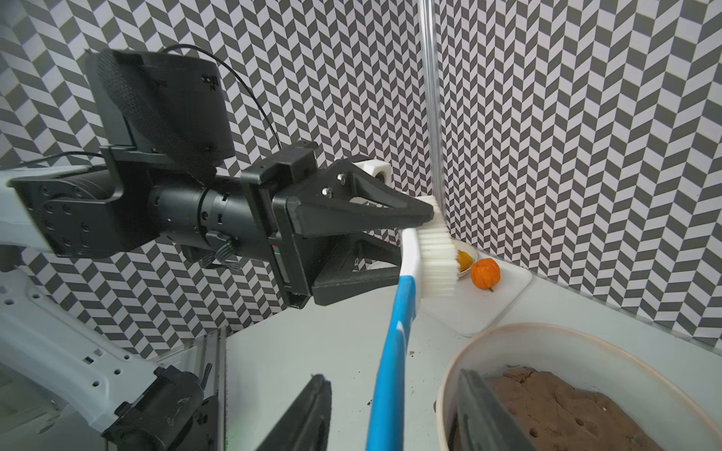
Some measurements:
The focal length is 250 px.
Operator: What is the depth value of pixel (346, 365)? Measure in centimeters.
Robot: It's roughly 47 centimeters from the lens.
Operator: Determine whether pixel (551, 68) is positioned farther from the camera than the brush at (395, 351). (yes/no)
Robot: yes
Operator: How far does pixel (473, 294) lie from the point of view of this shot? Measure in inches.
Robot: It's roughly 23 inches from the lens.
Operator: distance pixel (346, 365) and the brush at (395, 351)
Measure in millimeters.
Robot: Around 429 millimeters, point to point.
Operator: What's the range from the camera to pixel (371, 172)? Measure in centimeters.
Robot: Roughly 22 centimeters.
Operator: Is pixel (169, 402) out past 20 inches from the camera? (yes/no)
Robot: no
